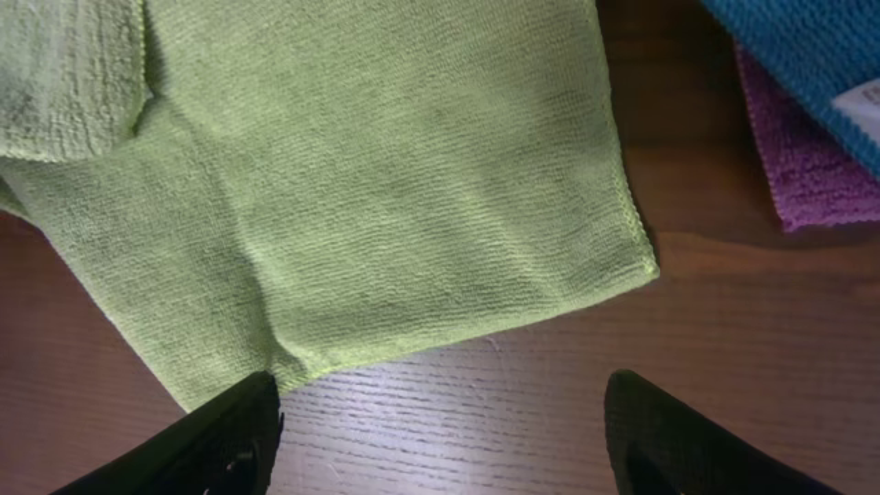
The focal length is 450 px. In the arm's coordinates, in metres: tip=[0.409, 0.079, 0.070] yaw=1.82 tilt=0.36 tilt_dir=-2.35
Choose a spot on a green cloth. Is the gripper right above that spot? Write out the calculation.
Green cloth: pixel (359, 208)
Where the gripper would land: (473, 317)
Error right in the image ≈ -0.045 m
Error up in the image ≈ 0.039 m
Image right, in the arm's axes = (cos(yaw), sin(yaw)) = (cos(1.82), sin(1.82)) = (-0.247, 0.969)
Image up, in the arm's axes = (-sin(yaw), cos(yaw)) = (-0.969, -0.247)
Move = error right × image right + error up × image up = -0.045 × (-0.247, 0.969) + 0.039 × (-0.969, -0.247) = (-0.027, -0.053) m
Goal = tip + move = (0.409, 0.079) + (-0.027, -0.053) = (0.382, 0.026) m
Length of the move = √((-0.027)² + (-0.053)²) = 0.059 m
Lined up (within 0.02 m)? 0.059 ≥ 0.02, so no
